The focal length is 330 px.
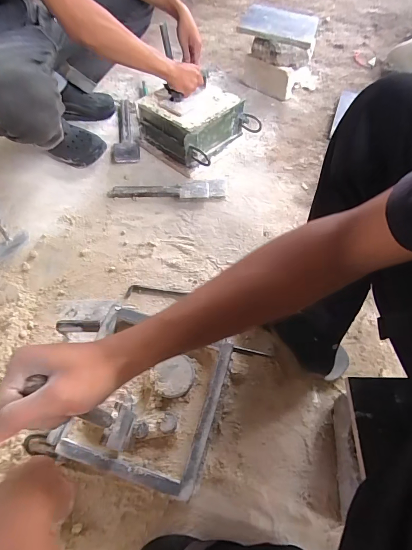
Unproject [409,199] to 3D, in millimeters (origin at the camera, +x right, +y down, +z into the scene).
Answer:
(165, -61, 260)

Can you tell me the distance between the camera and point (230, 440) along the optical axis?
24.31 inches

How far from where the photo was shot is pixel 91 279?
31.78 inches

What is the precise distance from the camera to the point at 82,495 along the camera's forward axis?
1.893 ft

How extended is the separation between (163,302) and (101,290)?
5.98 inches

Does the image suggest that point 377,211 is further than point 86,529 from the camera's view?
No

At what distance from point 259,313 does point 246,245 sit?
0.532 metres

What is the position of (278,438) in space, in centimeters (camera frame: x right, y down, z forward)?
(13.7, 30.6, 61.8)

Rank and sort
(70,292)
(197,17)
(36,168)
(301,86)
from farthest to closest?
(197,17) → (301,86) → (36,168) → (70,292)

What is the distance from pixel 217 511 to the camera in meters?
0.565

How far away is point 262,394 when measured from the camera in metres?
0.653

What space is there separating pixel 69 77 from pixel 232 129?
50.1 cm

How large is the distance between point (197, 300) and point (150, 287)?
0.492 m

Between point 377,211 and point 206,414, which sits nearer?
point 377,211

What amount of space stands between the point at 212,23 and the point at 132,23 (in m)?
0.621

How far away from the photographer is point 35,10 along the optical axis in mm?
767

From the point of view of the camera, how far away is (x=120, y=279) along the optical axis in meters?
0.800

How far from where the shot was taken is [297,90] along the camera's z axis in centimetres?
118.4

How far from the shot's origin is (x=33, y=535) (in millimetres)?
223

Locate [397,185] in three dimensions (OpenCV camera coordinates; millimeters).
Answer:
(163, -76, 272)

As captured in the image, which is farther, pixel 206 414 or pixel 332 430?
pixel 332 430

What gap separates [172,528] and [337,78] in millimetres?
1501

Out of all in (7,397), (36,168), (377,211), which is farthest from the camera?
(36,168)
